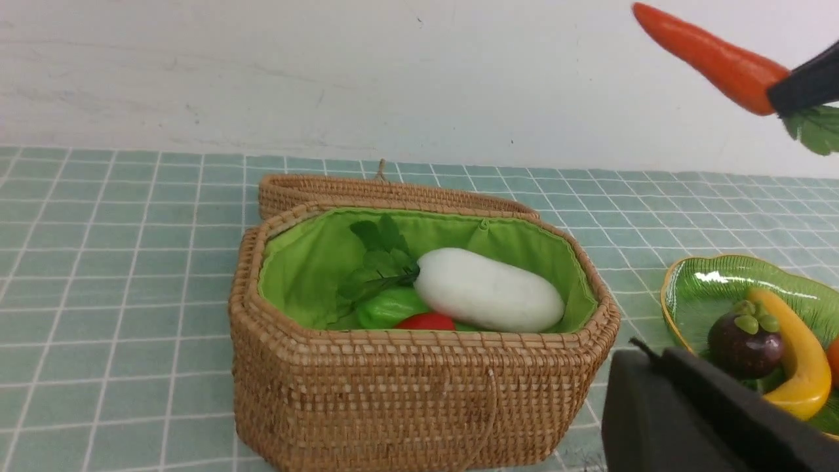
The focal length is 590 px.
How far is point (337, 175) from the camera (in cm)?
77.2
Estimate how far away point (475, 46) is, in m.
0.743
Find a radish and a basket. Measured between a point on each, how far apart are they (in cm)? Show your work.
Radish: pixel (493, 295), depth ~ 45.5 cm
Basket: pixel (362, 400), depth ~ 37.1 cm
Gap in the image plane ~ 10.9 cm
Depth gap = 45.5 - 37.1 = 8.4 cm
Distance = sqrt(gap in the image plane**2 + depth gap**2) = sqrt(10.9**2 + 8.4**2) = 13.8 cm
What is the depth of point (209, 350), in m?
0.497
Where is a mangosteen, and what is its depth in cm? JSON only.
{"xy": [744, 335], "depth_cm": 54.7}
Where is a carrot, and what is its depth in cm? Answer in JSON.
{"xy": [741, 73], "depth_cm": 44.6}
